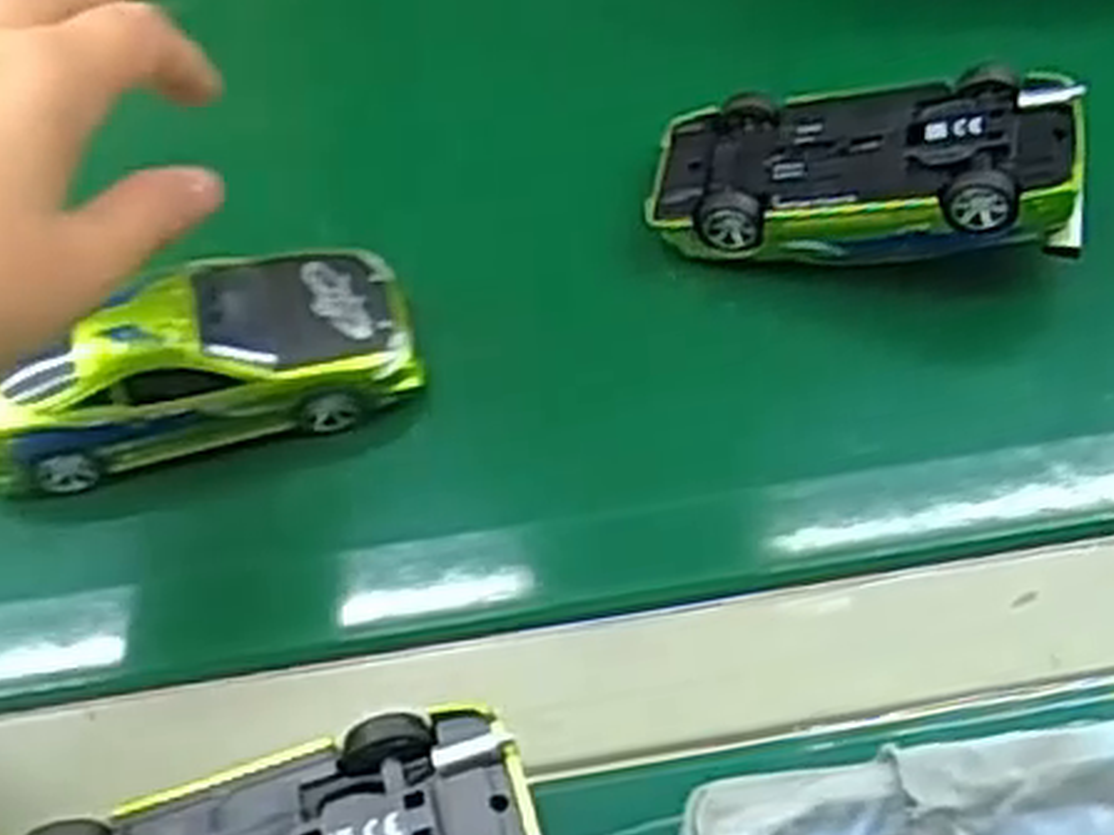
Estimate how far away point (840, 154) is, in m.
0.445
